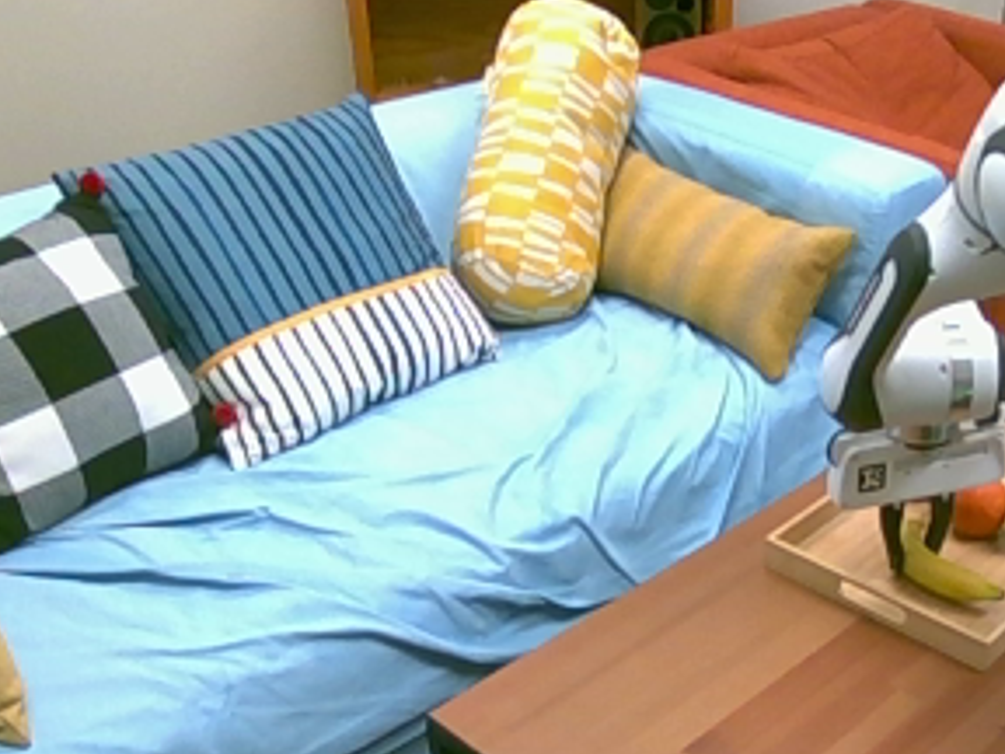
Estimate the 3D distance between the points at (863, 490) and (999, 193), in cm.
43.9
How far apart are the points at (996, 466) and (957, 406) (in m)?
0.209
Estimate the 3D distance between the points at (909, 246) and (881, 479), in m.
0.344
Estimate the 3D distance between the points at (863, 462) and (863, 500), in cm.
4.5
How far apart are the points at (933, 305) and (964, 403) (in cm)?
15.7
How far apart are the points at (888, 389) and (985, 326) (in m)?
0.122
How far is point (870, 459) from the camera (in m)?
1.421
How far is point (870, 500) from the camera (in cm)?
144.6
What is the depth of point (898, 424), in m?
1.282
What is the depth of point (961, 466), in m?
1.460
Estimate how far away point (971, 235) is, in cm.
109.6
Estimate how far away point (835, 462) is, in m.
1.429
